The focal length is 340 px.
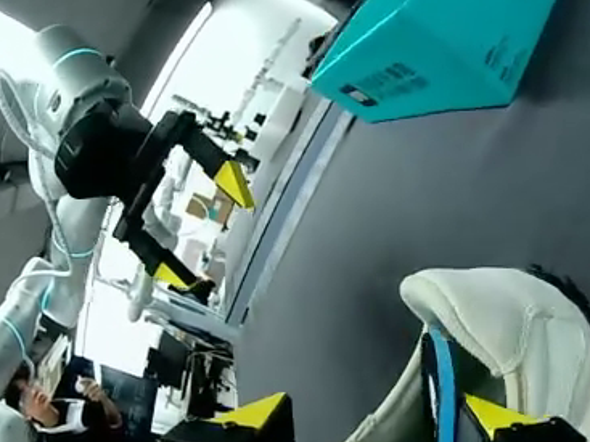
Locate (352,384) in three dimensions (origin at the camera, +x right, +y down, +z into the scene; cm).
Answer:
(5.4, 16.6, 31.2)

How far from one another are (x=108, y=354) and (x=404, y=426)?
611.0cm

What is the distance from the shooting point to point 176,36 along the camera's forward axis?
13.334 feet

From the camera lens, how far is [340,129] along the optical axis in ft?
2.56

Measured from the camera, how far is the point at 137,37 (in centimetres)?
393.2

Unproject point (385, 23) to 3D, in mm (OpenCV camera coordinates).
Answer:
(68, -181, 260)

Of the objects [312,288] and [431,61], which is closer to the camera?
[431,61]

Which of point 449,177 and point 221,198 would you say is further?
point 221,198

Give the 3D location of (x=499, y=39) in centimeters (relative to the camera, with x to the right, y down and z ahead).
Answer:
(17.5, -18.3, 24.4)

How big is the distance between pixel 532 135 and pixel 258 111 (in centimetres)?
407.3

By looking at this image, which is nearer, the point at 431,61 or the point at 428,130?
the point at 431,61

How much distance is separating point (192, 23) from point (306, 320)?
16.035 ft

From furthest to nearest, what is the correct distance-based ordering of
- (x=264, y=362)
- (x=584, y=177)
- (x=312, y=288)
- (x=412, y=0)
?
(x=264, y=362) > (x=312, y=288) > (x=412, y=0) > (x=584, y=177)

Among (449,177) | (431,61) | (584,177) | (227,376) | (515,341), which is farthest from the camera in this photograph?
(227,376)

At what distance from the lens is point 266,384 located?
0.56m

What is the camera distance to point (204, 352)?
2.25 meters

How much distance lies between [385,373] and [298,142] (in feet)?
3.91

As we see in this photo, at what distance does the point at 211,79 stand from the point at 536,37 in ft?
15.34

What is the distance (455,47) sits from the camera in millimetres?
241

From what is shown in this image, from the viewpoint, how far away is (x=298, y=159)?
118.9 cm

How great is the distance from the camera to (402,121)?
1.571 feet

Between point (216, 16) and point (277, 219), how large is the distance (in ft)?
14.18

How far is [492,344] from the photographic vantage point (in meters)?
0.09
